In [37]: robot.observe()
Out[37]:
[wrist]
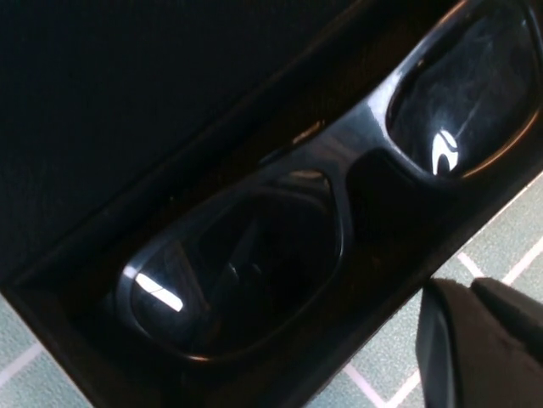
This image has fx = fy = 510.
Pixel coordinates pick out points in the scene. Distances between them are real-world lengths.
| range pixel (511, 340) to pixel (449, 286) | 2.3 centimetres. |
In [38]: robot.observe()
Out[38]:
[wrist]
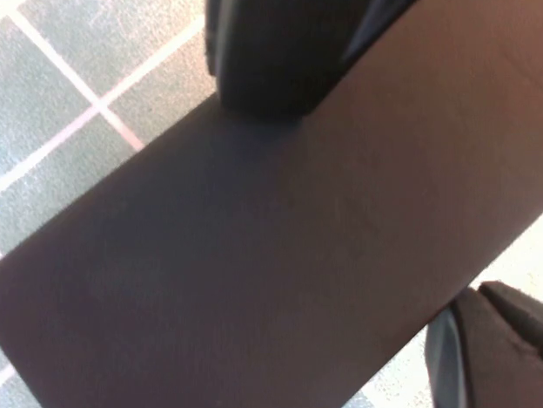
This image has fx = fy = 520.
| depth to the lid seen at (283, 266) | 9.6 centimetres. |
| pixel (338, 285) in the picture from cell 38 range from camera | 9.7 centimetres. |
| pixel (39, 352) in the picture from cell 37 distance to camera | 14.5 centimetres. |
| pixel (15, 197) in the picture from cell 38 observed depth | 15.2 centimetres. |
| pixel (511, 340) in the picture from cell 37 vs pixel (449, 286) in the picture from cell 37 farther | Pixel (449, 286) in the picture from cell 37. |
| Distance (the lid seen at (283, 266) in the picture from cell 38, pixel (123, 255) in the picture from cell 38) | 2.9 centimetres. |
